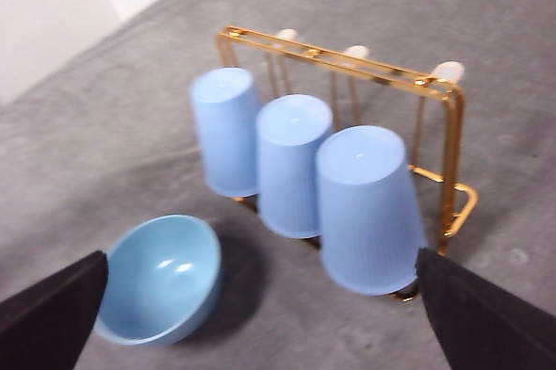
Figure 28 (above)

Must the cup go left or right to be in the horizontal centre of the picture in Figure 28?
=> Left.
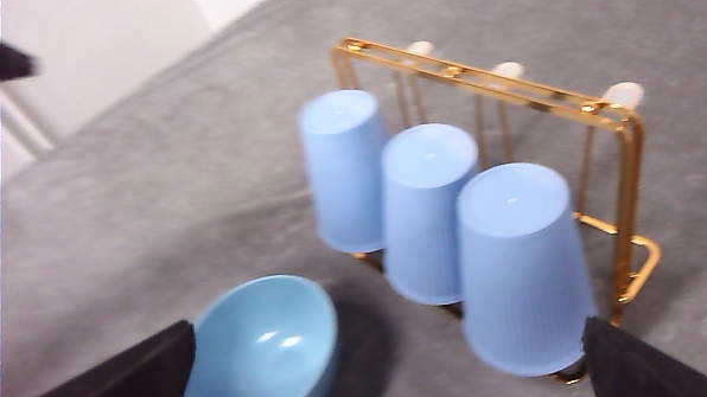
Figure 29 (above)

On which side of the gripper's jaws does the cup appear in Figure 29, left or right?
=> Right.
